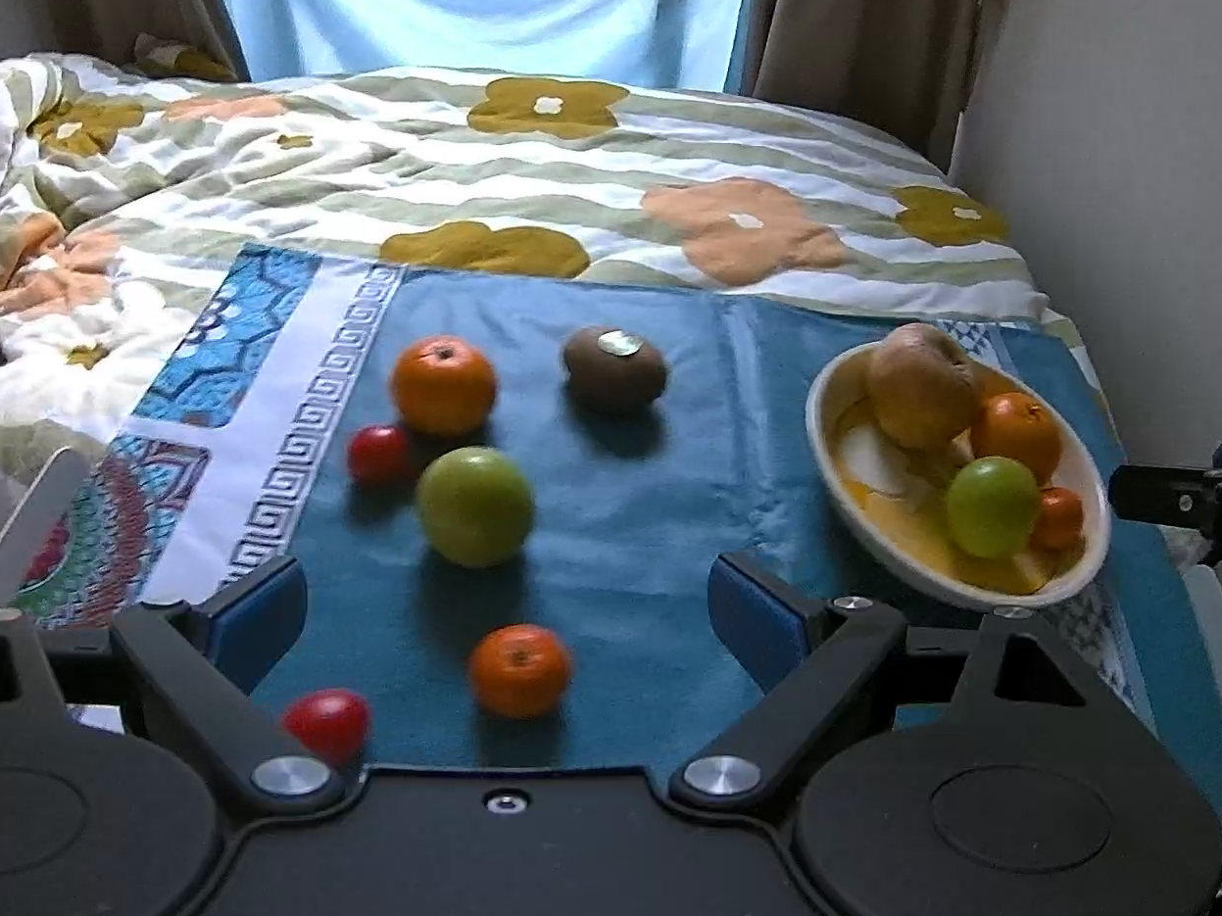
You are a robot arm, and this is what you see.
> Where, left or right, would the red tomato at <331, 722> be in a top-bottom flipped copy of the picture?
Left.
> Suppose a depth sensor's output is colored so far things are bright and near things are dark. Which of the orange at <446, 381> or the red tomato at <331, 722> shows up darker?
The red tomato.
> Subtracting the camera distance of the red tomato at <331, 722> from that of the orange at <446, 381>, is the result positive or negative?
Positive.
